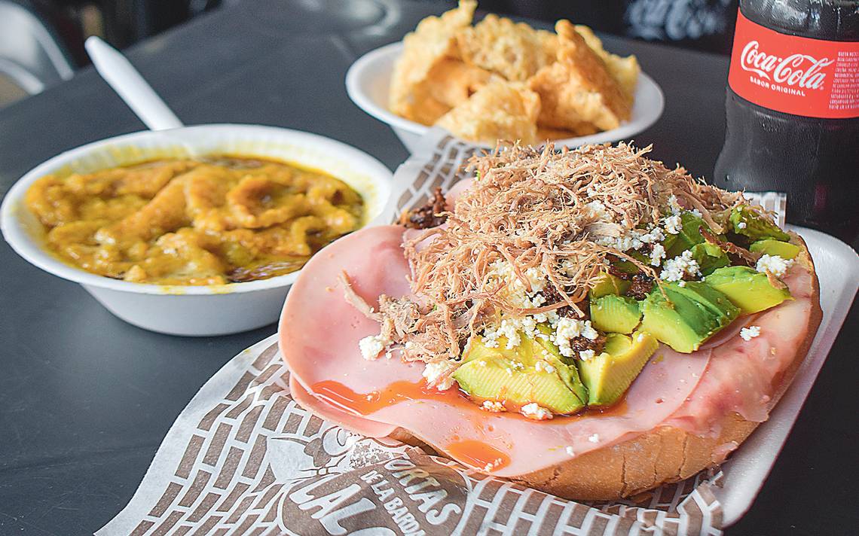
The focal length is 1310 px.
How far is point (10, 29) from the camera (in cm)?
93.5
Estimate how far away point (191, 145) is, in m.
0.668
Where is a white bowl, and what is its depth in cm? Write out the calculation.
Location: (411, 131)
Endpoints: (346, 87), (658, 118)
Apparent span = sqrt((658 - 346)^2 + (118 - 87)^2) = 314 px
Real span: about 18.0 cm
Distance = focal length * real span / apparent span = 1310 * 18.0 / 314 = 75.1 cm
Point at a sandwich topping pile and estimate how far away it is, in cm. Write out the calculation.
Location: (572, 278)
Endpoints: (362, 312), (796, 240)
Apparent span = sqrt((796 - 362)^2 + (312 - 240)^2) = 440 px
Real span: about 15.9 cm
Distance = focal length * real span / apparent span = 1310 * 15.9 / 440 = 47.3 cm
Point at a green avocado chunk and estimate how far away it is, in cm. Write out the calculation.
Location: (520, 376)
Endpoints: (463, 363), (585, 391)
Apparent span = sqrt((585 - 463)^2 + (391 - 363)^2) = 125 px
Real span: about 4.4 cm
Distance = focal length * real span / apparent span = 1310 * 4.4 / 125 = 46.1 cm
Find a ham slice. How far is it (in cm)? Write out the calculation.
Location: (430, 411)
Endpoints: (282, 321), (657, 424)
Apparent span = sqrt((657 - 282)^2 + (424 - 321)^2) = 389 px
Real span: about 14.2 cm
Distance = focal length * real span / apparent span = 1310 * 14.2 / 389 = 47.8 cm
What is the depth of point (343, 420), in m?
0.479
